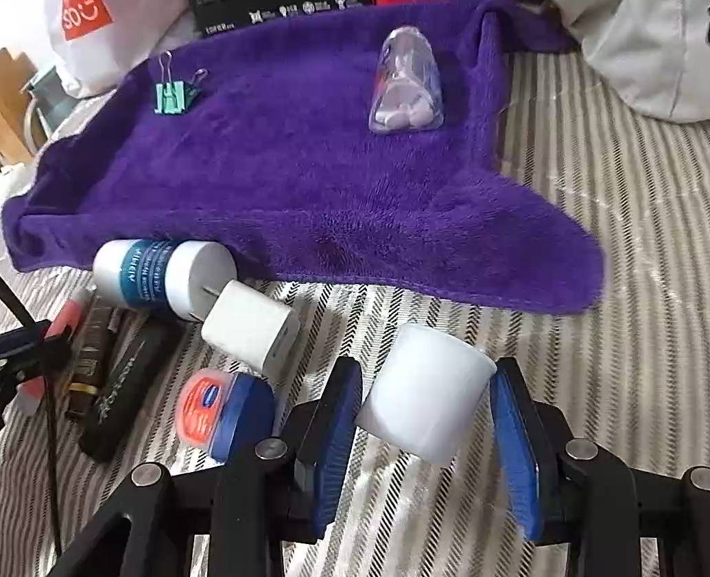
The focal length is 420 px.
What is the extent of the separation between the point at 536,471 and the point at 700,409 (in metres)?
0.099

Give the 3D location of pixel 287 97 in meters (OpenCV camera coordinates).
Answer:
(-0.051, -0.131, 0.270)

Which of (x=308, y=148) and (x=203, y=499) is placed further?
(x=308, y=148)

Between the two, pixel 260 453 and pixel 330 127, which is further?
pixel 330 127

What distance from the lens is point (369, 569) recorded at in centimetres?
11.9

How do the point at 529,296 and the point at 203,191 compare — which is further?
the point at 203,191

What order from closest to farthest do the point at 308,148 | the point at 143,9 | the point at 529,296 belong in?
the point at 529,296, the point at 308,148, the point at 143,9

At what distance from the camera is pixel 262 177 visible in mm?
229

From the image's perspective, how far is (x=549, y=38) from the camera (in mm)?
223

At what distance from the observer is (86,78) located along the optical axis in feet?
1.320

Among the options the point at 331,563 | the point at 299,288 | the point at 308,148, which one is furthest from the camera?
the point at 308,148

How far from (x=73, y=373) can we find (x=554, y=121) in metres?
0.300

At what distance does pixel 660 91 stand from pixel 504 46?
11.6 centimetres

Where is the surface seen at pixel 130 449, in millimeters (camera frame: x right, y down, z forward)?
(-107, 75, 167)

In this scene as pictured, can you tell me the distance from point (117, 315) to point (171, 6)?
362 mm

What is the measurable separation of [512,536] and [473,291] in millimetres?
90

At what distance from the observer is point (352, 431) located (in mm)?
107

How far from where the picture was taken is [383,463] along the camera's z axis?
13.8 centimetres

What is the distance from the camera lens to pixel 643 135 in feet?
0.595

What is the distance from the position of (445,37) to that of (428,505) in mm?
275

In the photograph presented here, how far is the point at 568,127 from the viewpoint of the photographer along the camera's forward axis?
0.197 m

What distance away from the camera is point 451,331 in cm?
15.5

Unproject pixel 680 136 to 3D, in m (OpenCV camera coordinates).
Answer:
(0.180, -0.085, 0.173)
